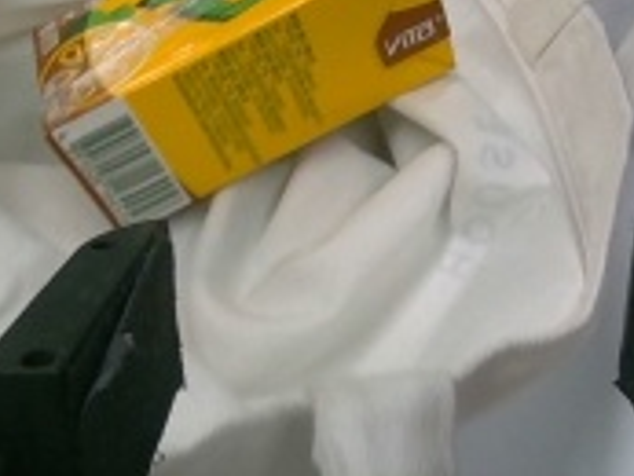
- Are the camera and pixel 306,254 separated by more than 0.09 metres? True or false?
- True.
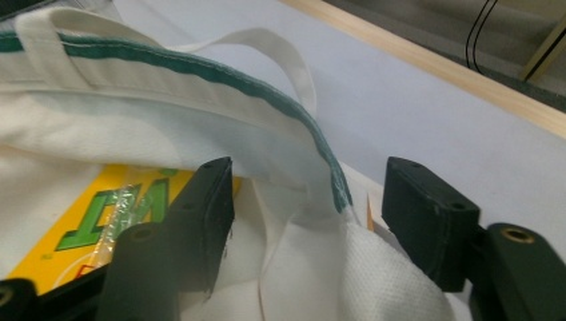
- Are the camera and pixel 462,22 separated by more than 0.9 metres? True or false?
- True.
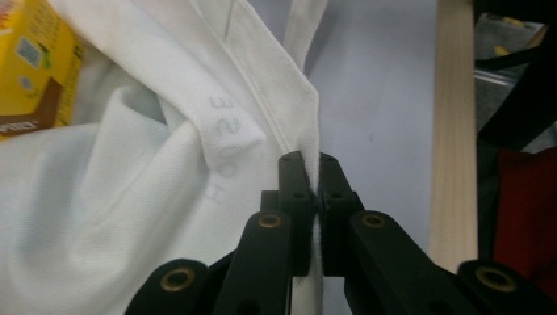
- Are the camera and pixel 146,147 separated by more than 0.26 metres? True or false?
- False.
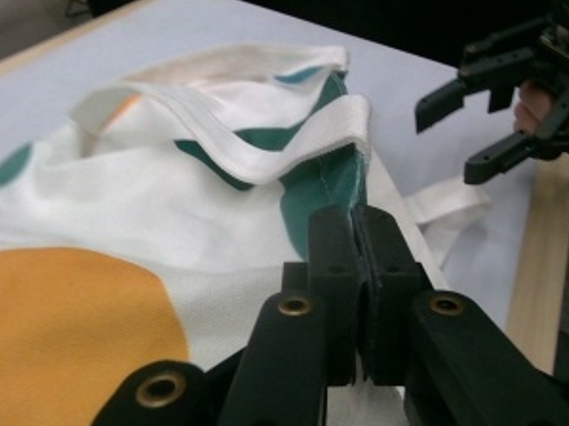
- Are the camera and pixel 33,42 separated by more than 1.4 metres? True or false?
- True.
